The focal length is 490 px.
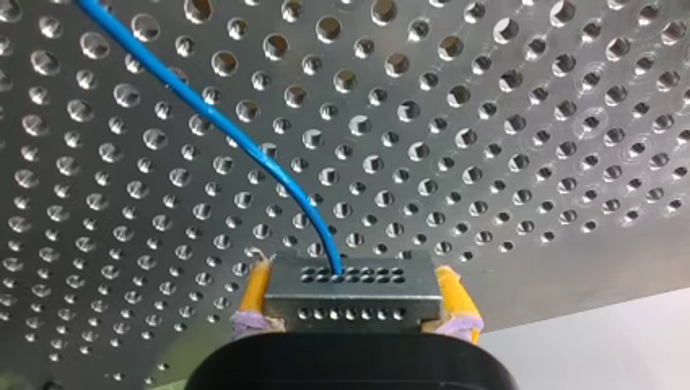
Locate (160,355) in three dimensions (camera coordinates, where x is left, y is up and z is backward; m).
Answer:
(0.110, -0.086, -0.289)

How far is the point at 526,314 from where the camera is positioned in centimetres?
28.2

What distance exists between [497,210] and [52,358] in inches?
10.39

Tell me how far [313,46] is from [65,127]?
10.3 cm

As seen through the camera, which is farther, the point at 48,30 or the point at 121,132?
the point at 121,132

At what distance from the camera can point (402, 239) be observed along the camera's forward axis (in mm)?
240

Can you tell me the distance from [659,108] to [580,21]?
5.6cm

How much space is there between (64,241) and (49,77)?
0.084 m

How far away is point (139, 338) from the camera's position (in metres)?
0.279

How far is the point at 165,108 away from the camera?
192 millimetres

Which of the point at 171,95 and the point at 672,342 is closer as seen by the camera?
the point at 171,95

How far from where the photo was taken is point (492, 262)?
0.253m

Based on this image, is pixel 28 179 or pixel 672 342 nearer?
pixel 28 179

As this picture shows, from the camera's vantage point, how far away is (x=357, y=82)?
0.187 m

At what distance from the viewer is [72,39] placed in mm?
171

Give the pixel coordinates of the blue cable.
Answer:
(244, 142)

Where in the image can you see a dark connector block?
[353, 307]

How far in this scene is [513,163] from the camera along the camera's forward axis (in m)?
0.219

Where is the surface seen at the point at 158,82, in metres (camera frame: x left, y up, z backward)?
(0.070, 0.047, -0.183)
